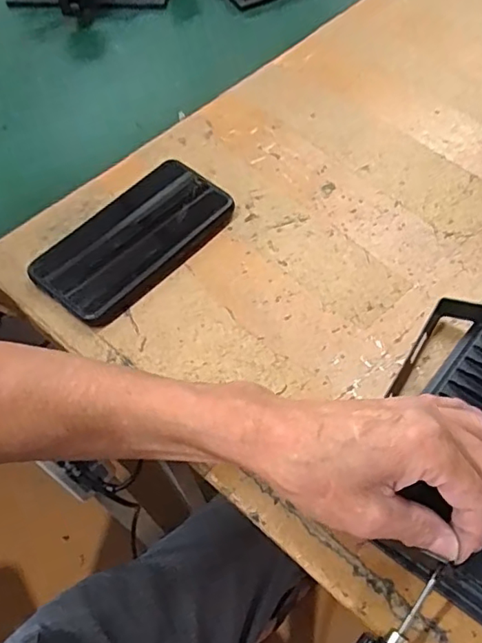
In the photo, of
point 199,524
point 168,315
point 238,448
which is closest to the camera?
point 238,448

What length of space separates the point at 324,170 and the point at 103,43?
347mm

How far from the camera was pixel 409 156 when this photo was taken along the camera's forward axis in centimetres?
50.4

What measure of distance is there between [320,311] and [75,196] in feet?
0.773

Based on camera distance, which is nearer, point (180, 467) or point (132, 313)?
point (132, 313)

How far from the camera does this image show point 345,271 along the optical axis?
0.438m

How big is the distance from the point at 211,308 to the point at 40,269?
137 mm

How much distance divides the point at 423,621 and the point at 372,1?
0.634m

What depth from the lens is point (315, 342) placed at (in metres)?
0.400

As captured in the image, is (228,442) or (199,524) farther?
(199,524)

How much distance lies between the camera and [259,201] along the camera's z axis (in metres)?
0.488

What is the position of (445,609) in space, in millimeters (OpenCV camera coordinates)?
(119, 169, 282)

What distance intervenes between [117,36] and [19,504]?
2.961 feet

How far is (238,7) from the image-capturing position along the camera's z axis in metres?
0.717

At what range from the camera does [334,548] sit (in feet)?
1.010

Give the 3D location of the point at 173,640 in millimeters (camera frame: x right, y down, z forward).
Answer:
(-62, 301, 473)

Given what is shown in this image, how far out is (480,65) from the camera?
0.575 metres

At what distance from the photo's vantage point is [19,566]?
1.123m

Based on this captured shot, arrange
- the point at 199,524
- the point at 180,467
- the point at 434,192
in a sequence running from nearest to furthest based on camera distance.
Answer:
the point at 434,192
the point at 199,524
the point at 180,467

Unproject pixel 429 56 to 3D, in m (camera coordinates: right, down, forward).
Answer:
(0.193, -0.254, 0.583)

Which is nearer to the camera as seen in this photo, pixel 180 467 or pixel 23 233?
pixel 23 233

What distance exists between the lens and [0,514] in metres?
1.155

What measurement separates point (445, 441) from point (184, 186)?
0.326 metres
